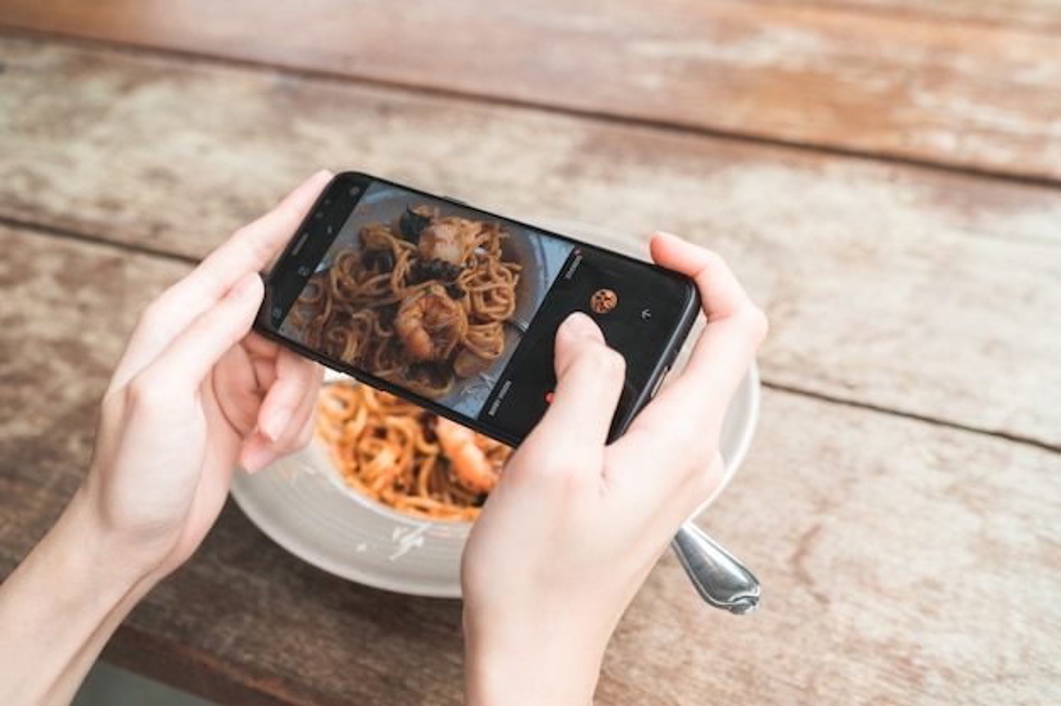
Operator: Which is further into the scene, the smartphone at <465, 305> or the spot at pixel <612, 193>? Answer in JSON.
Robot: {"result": "spot at pixel <612, 193>"}
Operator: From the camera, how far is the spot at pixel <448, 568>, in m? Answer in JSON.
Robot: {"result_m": 0.510}
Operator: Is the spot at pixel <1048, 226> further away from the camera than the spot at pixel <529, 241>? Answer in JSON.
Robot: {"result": true}
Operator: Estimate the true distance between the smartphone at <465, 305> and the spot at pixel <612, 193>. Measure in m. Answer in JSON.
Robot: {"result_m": 0.216}
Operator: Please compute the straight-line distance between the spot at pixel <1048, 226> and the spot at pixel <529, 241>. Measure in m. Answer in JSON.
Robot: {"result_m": 0.289}
